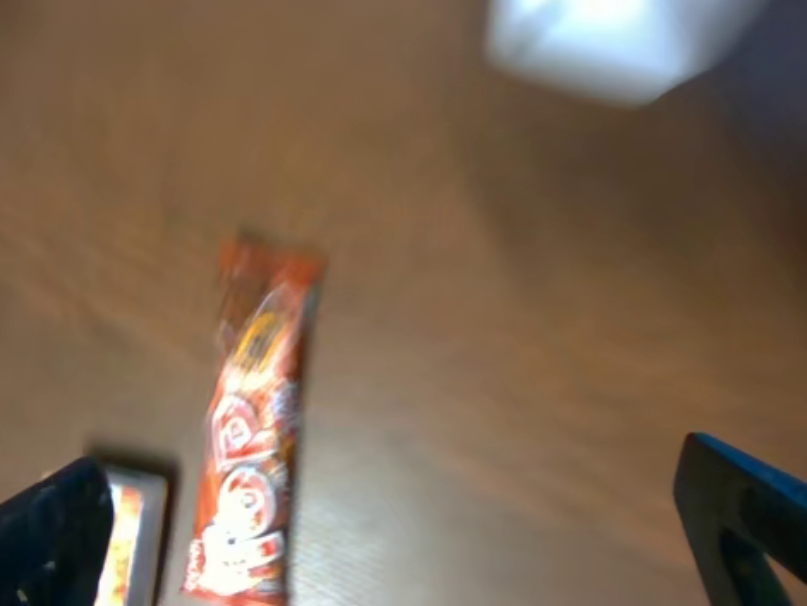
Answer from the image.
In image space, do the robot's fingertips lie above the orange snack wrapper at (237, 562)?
Yes.
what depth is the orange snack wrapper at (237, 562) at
265 mm.
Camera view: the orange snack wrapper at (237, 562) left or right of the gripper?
Left.
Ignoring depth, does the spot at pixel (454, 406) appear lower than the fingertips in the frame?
No.
